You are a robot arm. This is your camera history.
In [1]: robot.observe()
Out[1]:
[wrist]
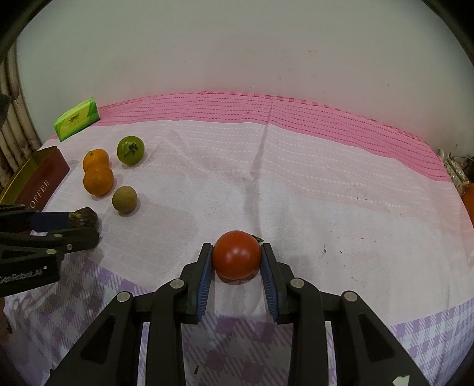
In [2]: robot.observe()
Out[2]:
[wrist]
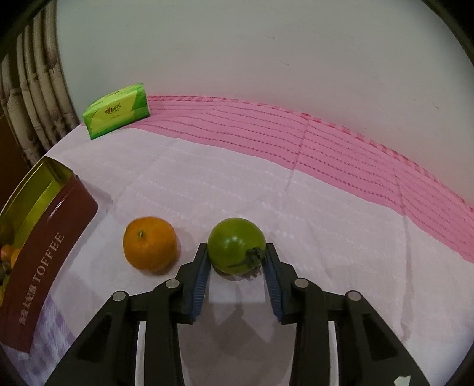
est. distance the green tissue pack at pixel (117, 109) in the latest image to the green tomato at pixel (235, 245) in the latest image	13.0 inches.
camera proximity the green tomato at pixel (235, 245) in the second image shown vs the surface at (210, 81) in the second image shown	The green tomato at pixel (235, 245) in the second image shown.
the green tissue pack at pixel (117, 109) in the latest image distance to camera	9.9 inches.
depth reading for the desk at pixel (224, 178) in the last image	7.0 inches.
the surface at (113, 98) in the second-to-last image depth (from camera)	15.7 inches.
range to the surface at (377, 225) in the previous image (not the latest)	5.5 inches.
